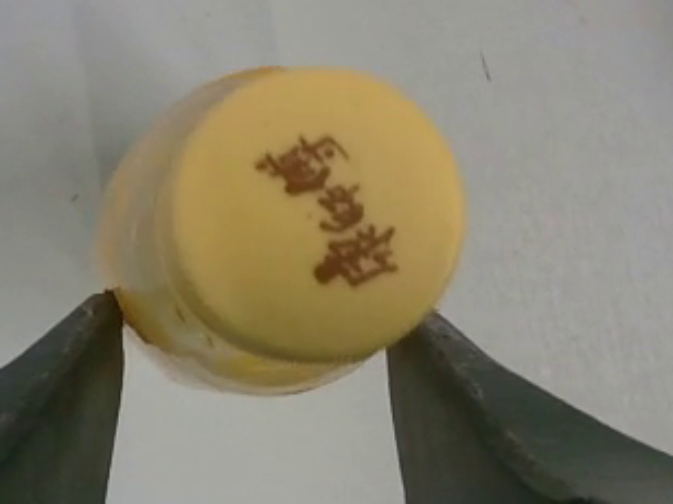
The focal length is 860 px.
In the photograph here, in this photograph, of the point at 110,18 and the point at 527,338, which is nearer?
the point at 110,18

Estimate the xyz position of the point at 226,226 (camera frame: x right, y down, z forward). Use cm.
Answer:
(-1.2, -0.3, 9.3)

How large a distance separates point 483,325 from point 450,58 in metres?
0.097

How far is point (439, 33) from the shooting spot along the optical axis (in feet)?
1.013

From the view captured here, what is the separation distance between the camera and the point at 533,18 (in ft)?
1.028

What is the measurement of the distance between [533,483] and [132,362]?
240 millimetres

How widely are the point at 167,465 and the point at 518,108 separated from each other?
0.178 m

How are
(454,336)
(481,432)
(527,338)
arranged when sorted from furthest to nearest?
(527,338), (454,336), (481,432)

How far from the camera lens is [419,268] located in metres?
0.095

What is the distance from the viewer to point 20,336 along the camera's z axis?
292 millimetres

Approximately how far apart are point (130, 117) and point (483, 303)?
142 mm

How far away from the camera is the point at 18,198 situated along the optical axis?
0.291m

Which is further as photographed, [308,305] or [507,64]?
[507,64]

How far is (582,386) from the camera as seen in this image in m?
0.317

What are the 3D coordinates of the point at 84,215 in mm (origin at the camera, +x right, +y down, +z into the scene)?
(-88, -13, 294)

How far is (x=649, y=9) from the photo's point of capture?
12.55 inches

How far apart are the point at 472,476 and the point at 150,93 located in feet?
0.773

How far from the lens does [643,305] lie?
0.320m

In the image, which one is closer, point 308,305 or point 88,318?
point 308,305

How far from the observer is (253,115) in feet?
0.327

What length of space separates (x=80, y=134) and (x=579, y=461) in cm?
24.7

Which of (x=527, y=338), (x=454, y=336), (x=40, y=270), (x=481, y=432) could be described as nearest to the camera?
(x=481, y=432)

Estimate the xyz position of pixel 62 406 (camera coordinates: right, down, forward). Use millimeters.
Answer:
(-33, 19, 101)
